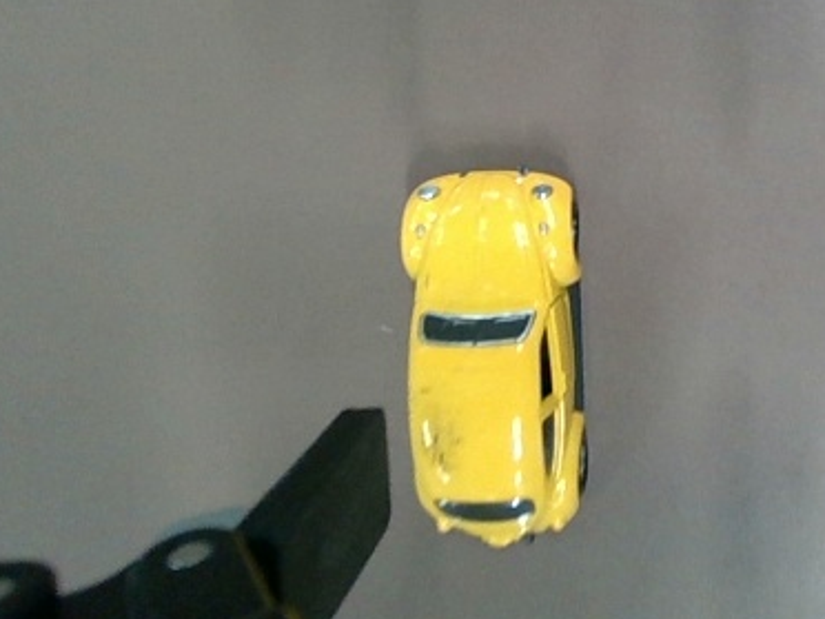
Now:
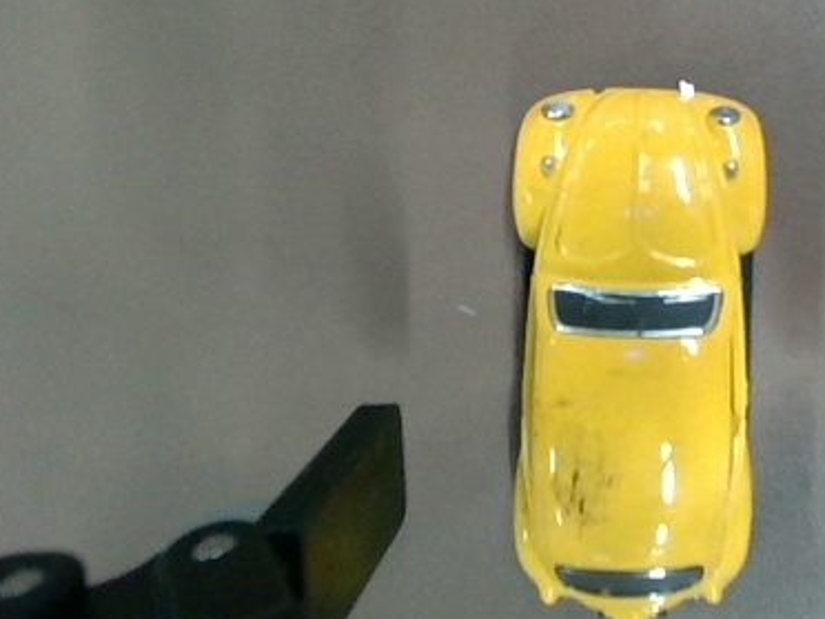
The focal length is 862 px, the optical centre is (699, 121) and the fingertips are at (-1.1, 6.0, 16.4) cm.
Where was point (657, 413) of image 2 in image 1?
[485, 395]
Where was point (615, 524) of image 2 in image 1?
[463, 470]
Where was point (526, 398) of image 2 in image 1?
[409, 388]
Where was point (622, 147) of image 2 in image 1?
[468, 217]
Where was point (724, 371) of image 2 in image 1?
[533, 366]
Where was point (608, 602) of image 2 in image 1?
[479, 527]
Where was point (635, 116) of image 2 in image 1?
[479, 195]
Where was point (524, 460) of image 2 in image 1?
[411, 430]
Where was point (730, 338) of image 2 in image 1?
[542, 344]
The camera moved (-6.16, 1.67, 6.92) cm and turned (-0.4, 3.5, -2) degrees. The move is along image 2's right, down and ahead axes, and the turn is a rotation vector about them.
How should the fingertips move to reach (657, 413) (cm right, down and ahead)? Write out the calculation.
Same point in image 1: (485, 395)
Lens distortion: small
Without the rotation = (485, 395) rotated by (0.4, -3.5, 2) degrees = (419, 384)
Shift in x = 419 − 657 = -238 px
Pixels from centre = 419 − 699 = -280 px
Depth = (focal length × move right − pixels from centre × move ahead) / shift = (862 × (-6.16) − (-280) × 6.92) / (-238) = (-5309.92 − (-1937.6)) / (-238) = -3372.32 / (-238) = 14.2 cm
Right of the camera = (x − centre x) × depth / focal length = (657 − 699) × 14.2 / 862 = -0.7 cm
Down from the camera = (y − centre y) × depth / focal length = (413 − 121) × 14.2 / 862 = 4.8 cm
From the fingertips = (right, down, depth) − fingertips = (-0.7, 4.8, 14.2) − (-1.1, 6.0, 16.4) = (0.4, -1.2, -2.2) cm
Would closing now pinch that exact spot? maybe
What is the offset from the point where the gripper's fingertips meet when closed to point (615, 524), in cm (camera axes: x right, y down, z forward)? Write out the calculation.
Same point in image 1: (463, 470)
Lens distortion: small
Without the rotation = (463, 470) rotated by (0.4, -3.5, 2) degrees = (394, 460)
Shift in x = 394 − 615 = -221 px
Pixels from centre = 394 − 699 = -305 px
Depth = (focal length × move right − pixels from centre × move ahead) / shift = (862 × (-6.16) − (-305) × 6.92) / (-221) = (-5309.92 − (-2110.6)) / (-221) = -3199.32 / (-221) = 14.5 cm
Right of the camera = (x − centre x) × depth / focal length = (615 − 699) × 14.5 / 862 = -1.4 cm
Down from the camera = (y − centre y) × depth / focal length = (524 − 121) × 14.5 / 862 = 6.8 cm
From the fingertips = (right, down, depth) − fingertips = (-1.4, 6.8, 14.5) − (-1.1, 6.0, 16.4) = (-0.3, 0.8, -1.9) cm
Would closing now pinch that exact spot? yes
